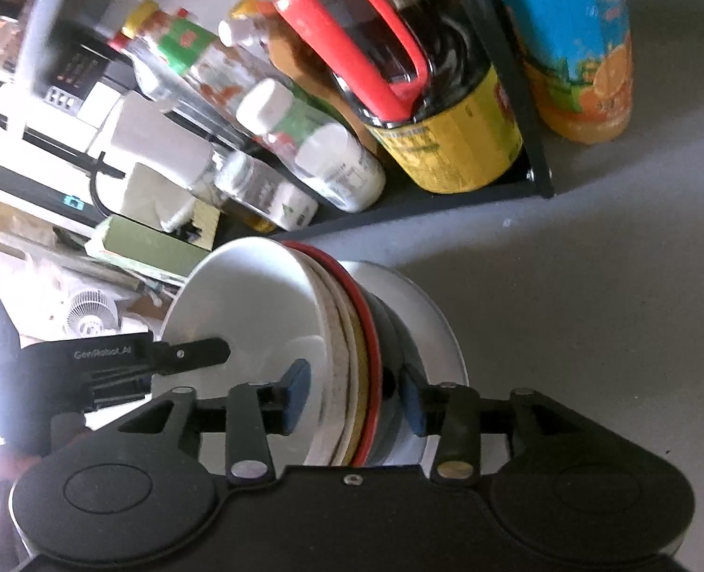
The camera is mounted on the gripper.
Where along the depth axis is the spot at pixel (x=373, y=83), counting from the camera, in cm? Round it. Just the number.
16
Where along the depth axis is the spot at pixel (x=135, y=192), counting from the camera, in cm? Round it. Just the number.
38
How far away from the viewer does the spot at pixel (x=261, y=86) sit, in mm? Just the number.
228
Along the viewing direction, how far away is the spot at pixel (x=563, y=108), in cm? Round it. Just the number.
19
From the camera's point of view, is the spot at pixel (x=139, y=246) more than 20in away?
No.
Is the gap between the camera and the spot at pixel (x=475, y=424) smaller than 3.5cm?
No.
